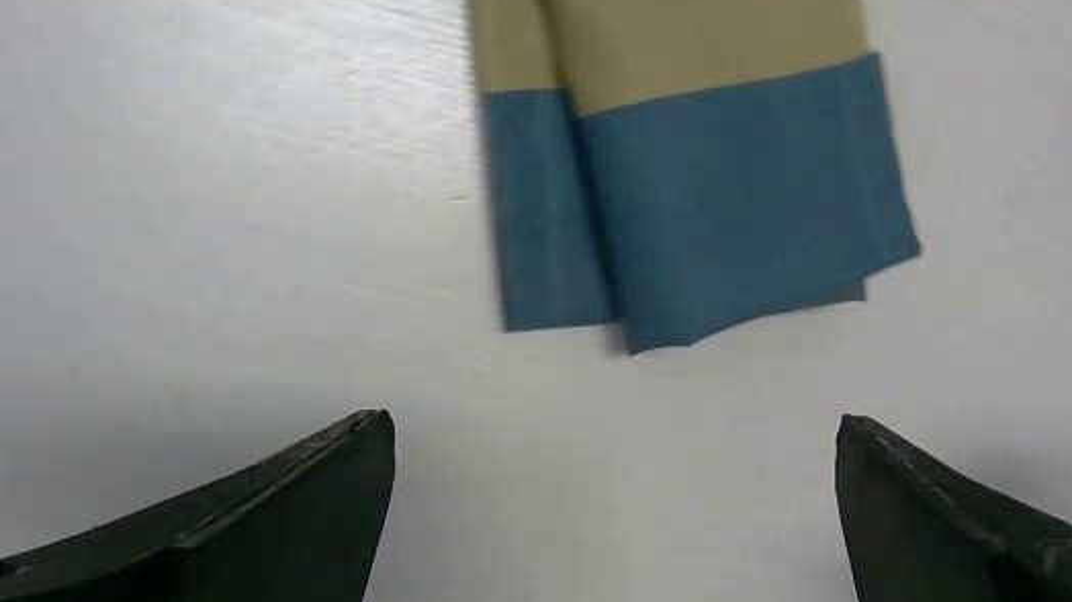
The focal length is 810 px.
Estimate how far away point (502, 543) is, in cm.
34.5
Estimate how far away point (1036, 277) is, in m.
0.45
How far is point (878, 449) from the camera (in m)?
0.12
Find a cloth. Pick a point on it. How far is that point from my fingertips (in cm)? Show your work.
Where the fingertips would meet: pixel (610, 432), depth: about 14.9 cm
Cloth: pixel (692, 164), depth: about 32.3 cm
Ahead = object depth - fingertip depth = 32.3 - 14.9 = 17.4 cm
Right of the fingertips: about 2.7 cm
Down from the fingertips: about -8.8 cm
Total distance = sqrt(ahead^2 + right^2 + down^2) = sqrt(17.4^2 + 2.7^2 + (-8.8)^2) = 19.7 cm
